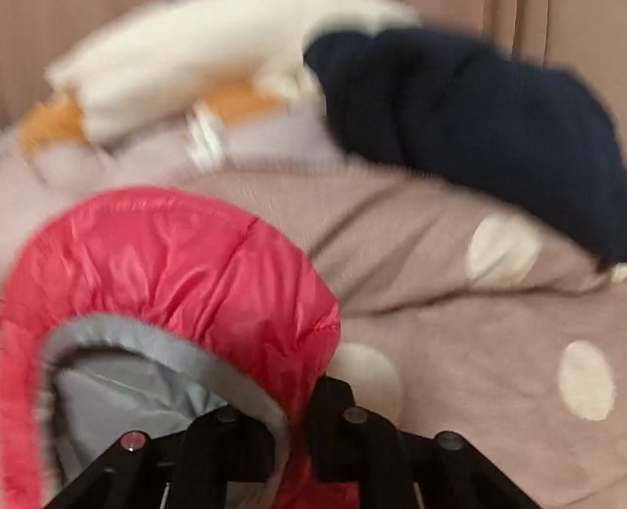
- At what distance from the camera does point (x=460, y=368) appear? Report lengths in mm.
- 164 millimetres
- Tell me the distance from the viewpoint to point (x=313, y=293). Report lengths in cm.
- 10.7 centimetres
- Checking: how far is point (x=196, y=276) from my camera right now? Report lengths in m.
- 0.095 metres
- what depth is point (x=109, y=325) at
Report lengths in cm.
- 7.9 centimetres
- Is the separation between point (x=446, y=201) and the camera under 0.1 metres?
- No
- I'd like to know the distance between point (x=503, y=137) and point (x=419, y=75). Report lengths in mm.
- 66 millimetres
